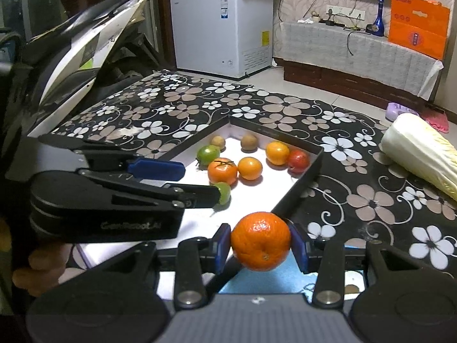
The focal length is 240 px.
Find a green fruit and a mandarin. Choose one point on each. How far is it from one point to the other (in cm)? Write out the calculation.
Green fruit: pixel (206, 153), depth ≈ 33.7 cm
Mandarin: pixel (261, 237), depth ≈ 13.2 cm
Gap in the image plane ≈ 9.9 cm
Depth gap = 33.7 - 13.2 = 20.5 cm
Total distance = √(gap in the image plane² + depth gap²) = √(9.9² + 20.5²) = 22.8 cm
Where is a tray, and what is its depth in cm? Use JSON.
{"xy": [252, 192], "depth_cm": 30.9}
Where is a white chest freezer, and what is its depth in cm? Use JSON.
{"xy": [222, 19], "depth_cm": 159.2}
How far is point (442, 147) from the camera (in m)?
0.284
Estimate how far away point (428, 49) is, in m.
1.106
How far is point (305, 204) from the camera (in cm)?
29.7
